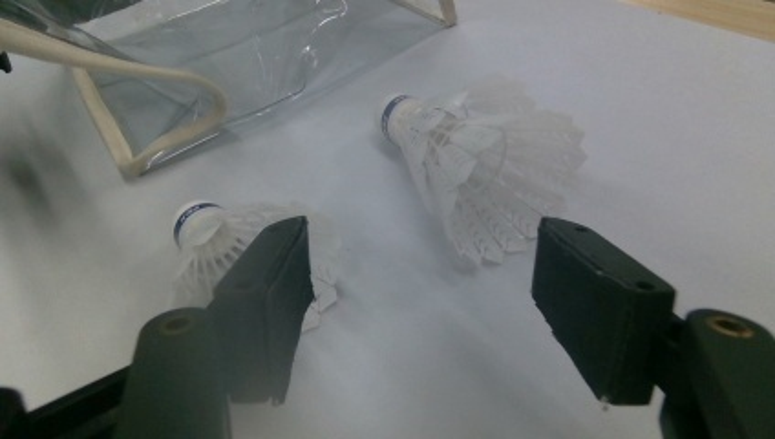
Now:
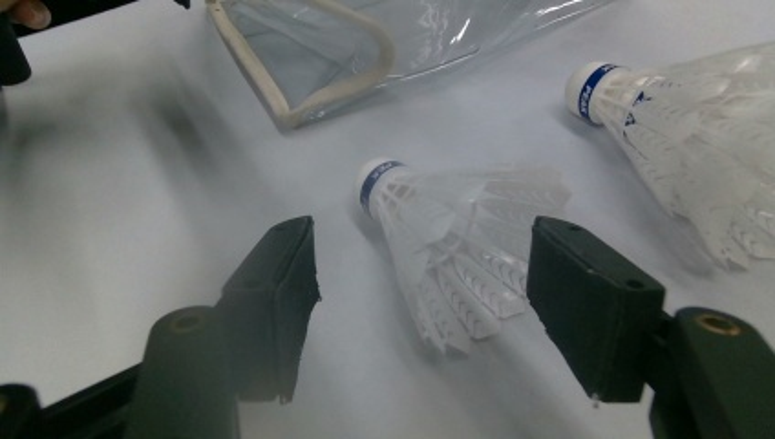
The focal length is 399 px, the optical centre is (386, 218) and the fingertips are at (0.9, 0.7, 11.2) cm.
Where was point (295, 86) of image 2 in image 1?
[143, 133]
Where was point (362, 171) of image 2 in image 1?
[176, 215]
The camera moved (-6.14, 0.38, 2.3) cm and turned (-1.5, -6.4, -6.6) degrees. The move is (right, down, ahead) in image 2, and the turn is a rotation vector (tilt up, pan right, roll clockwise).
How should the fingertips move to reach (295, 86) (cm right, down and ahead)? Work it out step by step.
Match in image 1: (143, 133)
Lens distortion: small
With the camera's turn undone = (143, 133) rotated by (1.5, 6.4, 6.6) degrees = (210, 104)
Shift in x = 210 - 295 = -85 px
Pixels from centre = 210 - 386 = -176 px
Depth = (focal length * move right - pixels from centre * move ahead) / shift = (399 * (-6.14) - (-176) * 2.3) / (-85) = (-2449.86 - (-404.8)) / (-85) = -2045.06 / (-85) = 24.1 cm
Right of the camera = (x - centre x) * depth / focal length = (295 - 386) * 24.1 / 399 = -5.5 cm
Down from the camera = (y - centre y) * depth / focal length = (86 - 218) * 24.1 / 399 = -8.0 cm
From the fingertips = (right, down, depth) - fingertips = (-5.5, -8.0, 24.1) - (0.9, 0.7, 11.2) = (-6.4, -8.7, 12.9) cm
Is that point where the fingertips would close? no
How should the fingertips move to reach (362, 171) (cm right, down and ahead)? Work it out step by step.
Match in image 1: (176, 215)
Lens distortion: small
With the camera's turn undone = (176, 215) rotated by (1.5, 6.4, 6.6) degrees = (232, 184)
Shift in x = 232 - 362 = -130 px
Pixels from centre = 232 - 386 = -154 px
Depth = (focal length * move right - pixels from centre * move ahead) / shift = (399 * (-6.14) - (-154) * 2.3) / (-130) = (-2449.86 - (-354.2)) / (-130) = -2095.66 / (-130) = 16.1 cm
Right of the camera = (x - centre x) * depth / focal length = (362 - 386) * 16.1 / 399 = -1.0 cm
Down from the camera = (y - centre y) * depth / focal length = (171 - 218) * 16.1 / 399 = -1.9 cm
From the fingertips = (right, down, depth) - fingertips = (-1.0, -1.9, 16.1) - (0.9, 0.7, 11.2) = (-1.9, -2.6, 4.9) cm
Is that point where the fingertips would close? no
